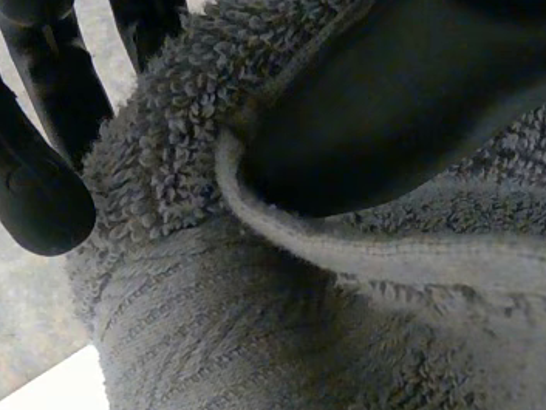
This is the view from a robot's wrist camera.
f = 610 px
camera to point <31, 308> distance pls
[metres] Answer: It's 0.637 m away.
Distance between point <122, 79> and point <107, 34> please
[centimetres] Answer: approx 4.7 cm
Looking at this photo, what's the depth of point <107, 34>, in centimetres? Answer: It's roughly 62.8 cm from the lens.
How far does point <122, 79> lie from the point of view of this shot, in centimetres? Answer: Depth: 63.9 cm.
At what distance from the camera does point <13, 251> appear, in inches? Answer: 24.7 in.
